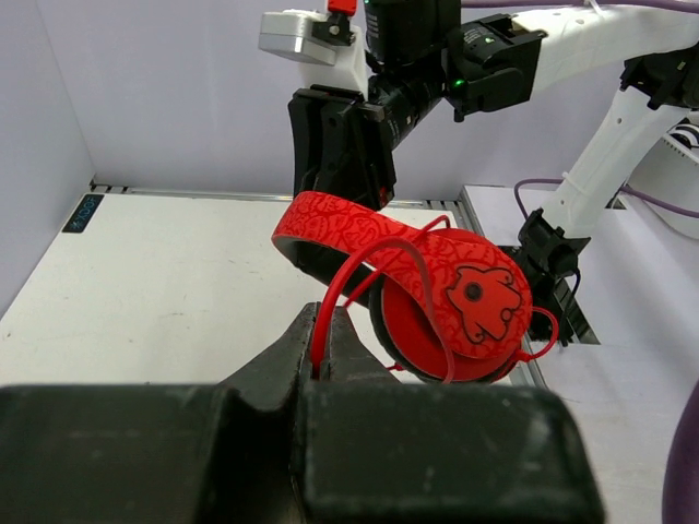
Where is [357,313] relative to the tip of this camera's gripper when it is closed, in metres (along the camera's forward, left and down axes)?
(0.499, -0.030, 0.055)

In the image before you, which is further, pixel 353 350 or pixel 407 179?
pixel 407 179

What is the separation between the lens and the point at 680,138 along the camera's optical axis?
0.890m

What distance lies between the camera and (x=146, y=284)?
0.647 meters

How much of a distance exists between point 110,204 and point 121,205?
0.78 inches

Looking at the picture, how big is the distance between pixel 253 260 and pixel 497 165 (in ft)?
1.766

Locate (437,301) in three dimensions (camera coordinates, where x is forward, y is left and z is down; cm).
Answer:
(21.3, -4.8, 1.8)

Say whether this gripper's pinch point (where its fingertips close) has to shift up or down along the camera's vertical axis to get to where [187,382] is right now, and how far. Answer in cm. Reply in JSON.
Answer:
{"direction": "down", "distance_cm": 13.1}

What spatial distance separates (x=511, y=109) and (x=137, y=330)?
0.742 meters

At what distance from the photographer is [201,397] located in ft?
0.114

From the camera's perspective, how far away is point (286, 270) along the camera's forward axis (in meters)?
0.696

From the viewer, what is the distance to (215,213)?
77.9cm

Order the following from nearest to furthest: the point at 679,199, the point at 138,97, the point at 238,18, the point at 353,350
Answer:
the point at 353,350 < the point at 238,18 < the point at 138,97 < the point at 679,199

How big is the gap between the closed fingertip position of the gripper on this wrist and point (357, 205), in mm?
101

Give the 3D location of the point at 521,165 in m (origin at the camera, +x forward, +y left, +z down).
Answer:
(0.890, -0.376, -0.211)

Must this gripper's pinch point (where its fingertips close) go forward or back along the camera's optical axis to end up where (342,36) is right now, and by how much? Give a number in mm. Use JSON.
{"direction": "forward", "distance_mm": 121}

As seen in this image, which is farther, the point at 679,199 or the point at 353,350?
the point at 679,199

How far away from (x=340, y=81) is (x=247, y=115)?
1.701 ft

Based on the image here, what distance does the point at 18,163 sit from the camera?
607 mm

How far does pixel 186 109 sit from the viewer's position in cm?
75.5

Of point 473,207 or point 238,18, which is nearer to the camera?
point 238,18

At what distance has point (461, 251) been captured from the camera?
8.61 inches

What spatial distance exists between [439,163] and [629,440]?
0.566 metres

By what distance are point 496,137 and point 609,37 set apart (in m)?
0.472

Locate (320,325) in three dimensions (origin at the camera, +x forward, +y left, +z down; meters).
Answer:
(0.118, 0.006, 0.016)

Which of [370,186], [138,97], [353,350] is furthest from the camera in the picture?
[138,97]

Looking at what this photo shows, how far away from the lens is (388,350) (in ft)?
0.773
